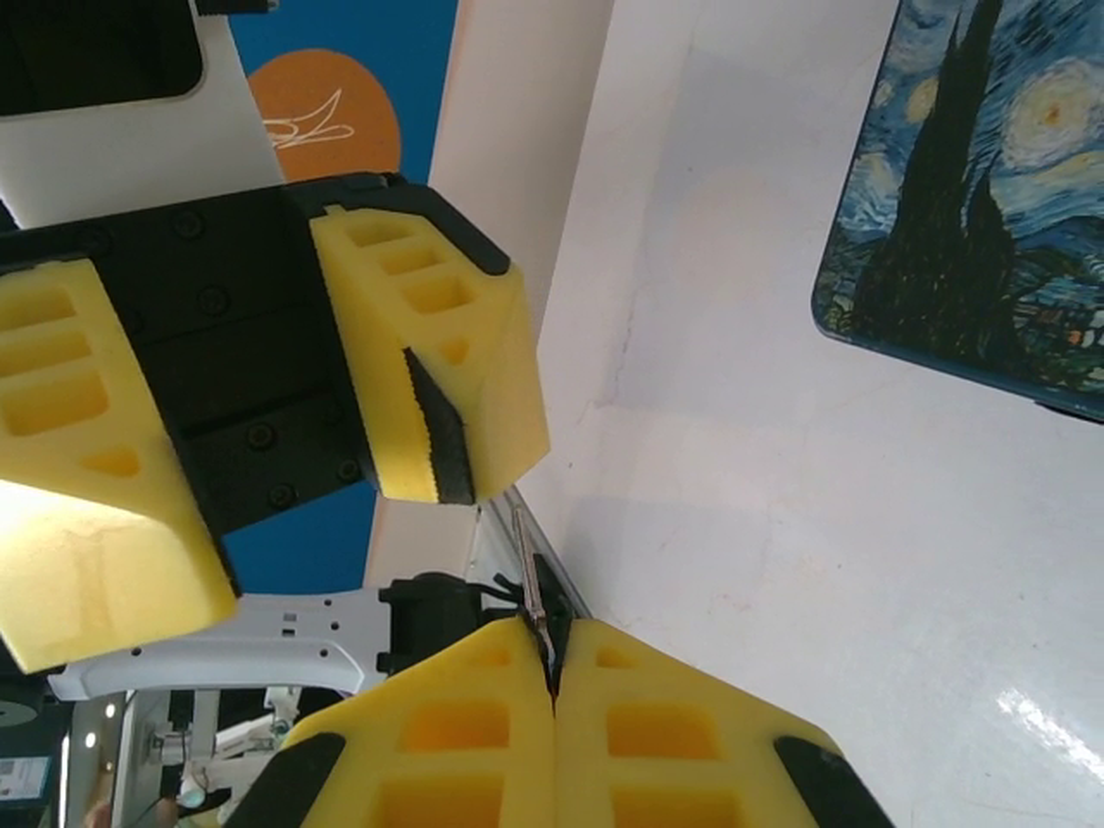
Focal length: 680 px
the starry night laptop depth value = 17 centimetres
